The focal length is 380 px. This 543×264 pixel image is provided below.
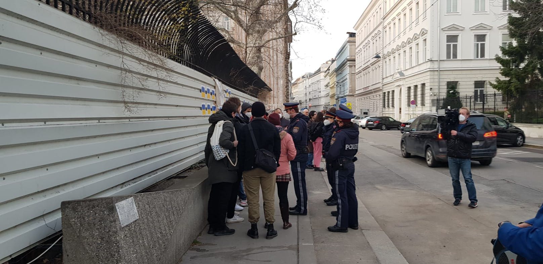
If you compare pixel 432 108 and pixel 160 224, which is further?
pixel 432 108

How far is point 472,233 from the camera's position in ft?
18.7

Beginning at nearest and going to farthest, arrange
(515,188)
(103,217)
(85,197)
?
(103,217)
(85,197)
(515,188)

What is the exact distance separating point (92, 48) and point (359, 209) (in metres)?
5.20

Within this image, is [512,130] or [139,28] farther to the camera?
[512,130]

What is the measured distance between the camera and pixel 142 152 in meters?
4.90

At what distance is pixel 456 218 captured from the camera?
6.47 m

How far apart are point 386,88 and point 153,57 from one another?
53.3 metres

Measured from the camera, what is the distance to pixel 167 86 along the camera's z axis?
6023 millimetres

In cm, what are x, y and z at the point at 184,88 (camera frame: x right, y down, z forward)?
(-158, -79, 700)

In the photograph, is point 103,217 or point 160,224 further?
point 160,224

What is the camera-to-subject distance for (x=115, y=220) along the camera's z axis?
296 centimetres

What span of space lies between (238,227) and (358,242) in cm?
179

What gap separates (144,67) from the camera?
16.5ft

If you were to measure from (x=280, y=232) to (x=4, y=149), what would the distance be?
3.76 metres

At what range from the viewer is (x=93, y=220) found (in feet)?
9.64

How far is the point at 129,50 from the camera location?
4535mm

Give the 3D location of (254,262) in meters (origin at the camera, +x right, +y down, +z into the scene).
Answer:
(-0.20, 1.49, 4.38)

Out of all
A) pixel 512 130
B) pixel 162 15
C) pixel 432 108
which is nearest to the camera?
pixel 162 15

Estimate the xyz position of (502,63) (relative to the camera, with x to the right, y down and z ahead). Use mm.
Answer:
(15413, -4578, 25547)

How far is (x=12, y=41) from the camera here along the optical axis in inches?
109

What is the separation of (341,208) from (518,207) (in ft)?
12.7

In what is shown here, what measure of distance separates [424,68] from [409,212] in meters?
35.4
